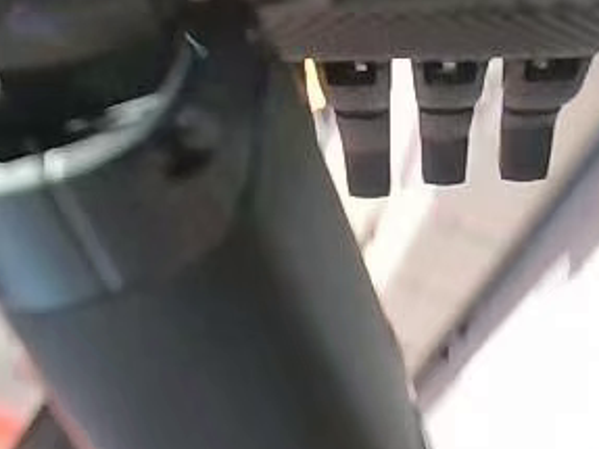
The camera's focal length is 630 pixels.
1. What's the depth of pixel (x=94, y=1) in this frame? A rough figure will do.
5 cm
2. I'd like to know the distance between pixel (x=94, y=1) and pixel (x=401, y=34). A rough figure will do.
3 cm
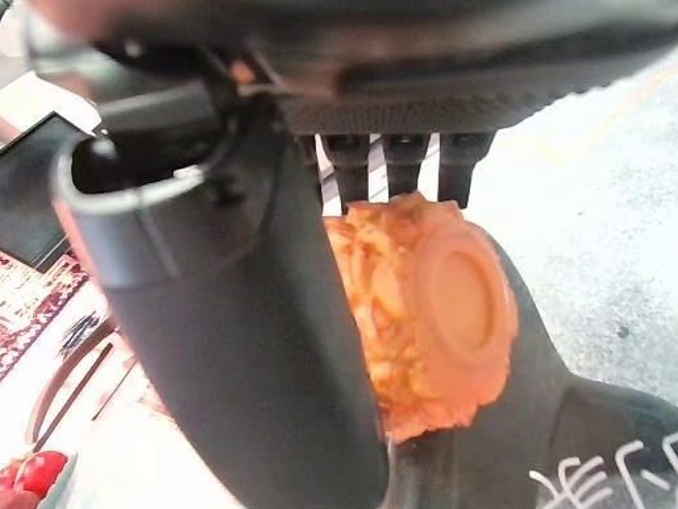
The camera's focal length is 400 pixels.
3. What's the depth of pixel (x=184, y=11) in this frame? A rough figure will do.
5 cm
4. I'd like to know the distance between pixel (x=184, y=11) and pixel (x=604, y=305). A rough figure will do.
21 cm
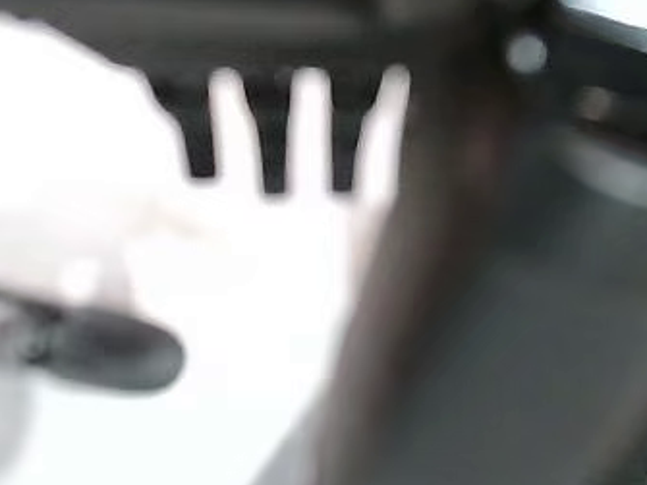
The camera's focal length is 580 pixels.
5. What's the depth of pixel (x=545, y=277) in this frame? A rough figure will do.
6 cm
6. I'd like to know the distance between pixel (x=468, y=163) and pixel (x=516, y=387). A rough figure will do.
3 cm
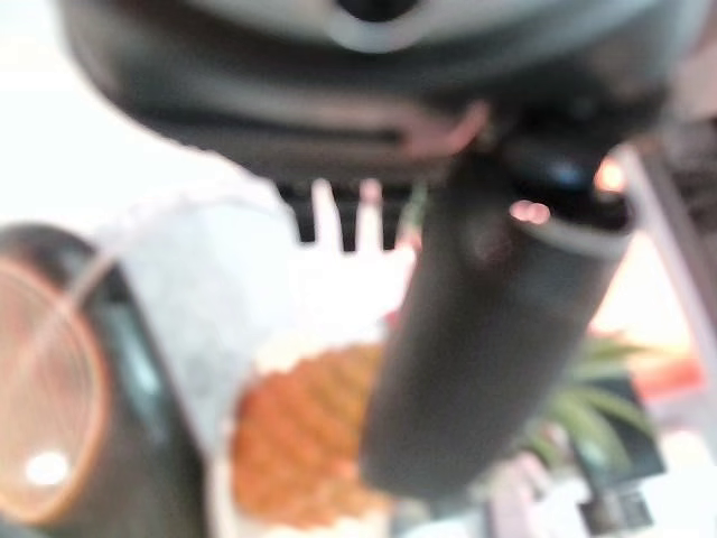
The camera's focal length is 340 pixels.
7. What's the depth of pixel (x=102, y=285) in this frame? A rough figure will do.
19 cm
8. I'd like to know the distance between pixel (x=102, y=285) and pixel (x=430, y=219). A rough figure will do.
21 cm
